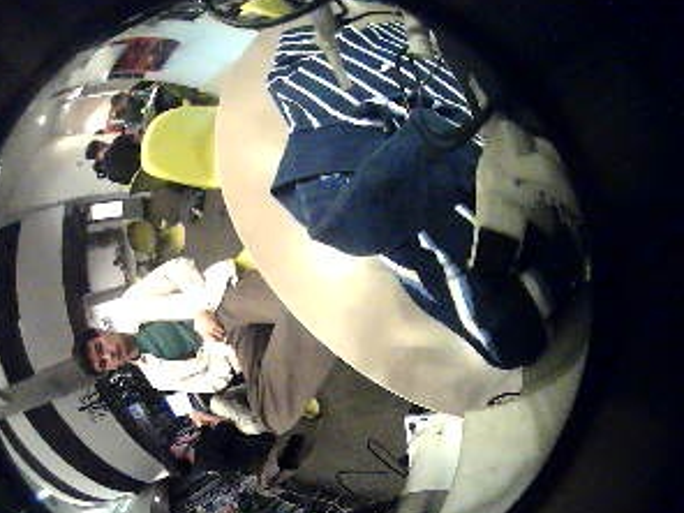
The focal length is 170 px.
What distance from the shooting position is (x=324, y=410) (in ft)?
3.651

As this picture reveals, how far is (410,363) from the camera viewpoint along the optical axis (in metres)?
0.168

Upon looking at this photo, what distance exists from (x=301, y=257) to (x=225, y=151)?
0.846ft

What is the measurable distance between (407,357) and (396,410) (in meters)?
1.226

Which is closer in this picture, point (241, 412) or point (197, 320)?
point (197, 320)

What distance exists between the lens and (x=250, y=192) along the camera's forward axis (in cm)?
23.5

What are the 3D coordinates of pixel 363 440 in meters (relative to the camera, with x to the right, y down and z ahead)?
(0.330, 1.472, 0.973)

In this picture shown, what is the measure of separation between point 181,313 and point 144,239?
1.897 meters

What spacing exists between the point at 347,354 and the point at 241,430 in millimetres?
1207

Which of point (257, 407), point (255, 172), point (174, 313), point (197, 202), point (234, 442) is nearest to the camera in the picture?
point (255, 172)

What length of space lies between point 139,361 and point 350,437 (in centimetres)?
168.5

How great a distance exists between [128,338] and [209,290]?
459 millimetres

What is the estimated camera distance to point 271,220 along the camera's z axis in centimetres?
22.4

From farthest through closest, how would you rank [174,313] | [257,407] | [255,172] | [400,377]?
[174,313] → [257,407] → [255,172] → [400,377]

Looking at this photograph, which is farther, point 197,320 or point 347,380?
point 347,380

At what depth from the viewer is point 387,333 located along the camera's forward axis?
6.99 inches

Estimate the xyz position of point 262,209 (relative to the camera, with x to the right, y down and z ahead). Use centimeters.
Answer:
(-10.8, -7.2, 22.9)

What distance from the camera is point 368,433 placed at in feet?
3.175

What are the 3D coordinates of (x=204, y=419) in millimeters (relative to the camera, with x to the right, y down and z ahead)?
(-864, 1113, 575)

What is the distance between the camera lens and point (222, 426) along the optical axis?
0.561m

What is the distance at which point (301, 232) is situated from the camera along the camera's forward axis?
0.208 metres

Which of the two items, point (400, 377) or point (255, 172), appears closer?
point (400, 377)

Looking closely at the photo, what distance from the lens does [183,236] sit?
5.970 feet
